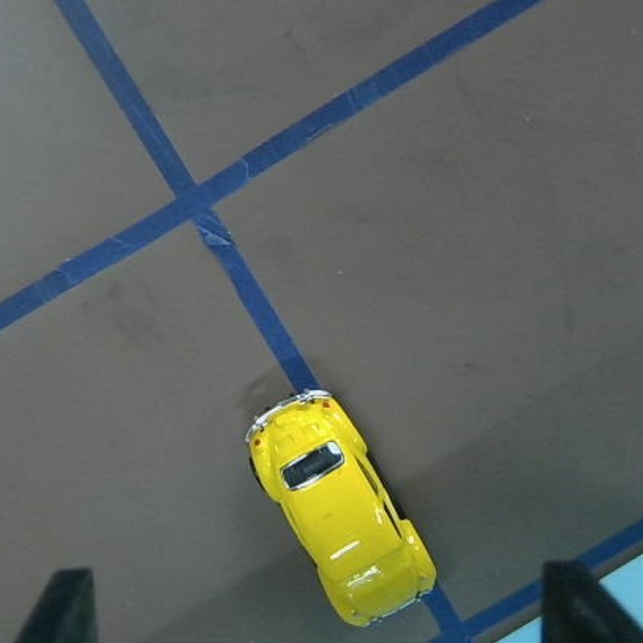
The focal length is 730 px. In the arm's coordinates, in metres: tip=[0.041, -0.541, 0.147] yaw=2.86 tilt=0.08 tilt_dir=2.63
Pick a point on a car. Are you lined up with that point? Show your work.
Car: at (310, 462)
Where the gripper would land: (256, 399)
Gap right in the picture ≈ 0.019 m
Gap up in the picture ≈ -0.019 m
Picture right, in the arm's axes = (cos(yaw), sin(yaw)) = (cos(2.86), sin(2.86)) = (-0.961, 0.278)
Picture up, in the arm's axes = (-sin(yaw), cos(yaw)) = (-0.278, -0.961)
Move = gap right × picture right + gap up × picture up = 0.019 × (-0.961, 0.278) + (-0.019) × (-0.278, -0.961) = (-0.013, 0.024) m
New position = tip + move = (0.041, -0.541) + (-0.013, 0.024) = (0.028, -0.517) m
Distance to move = √((-0.013)² + 0.024²) = 0.027 m
Lined up (within 0.02 m)? 0.027 ≥ 0.02, so no
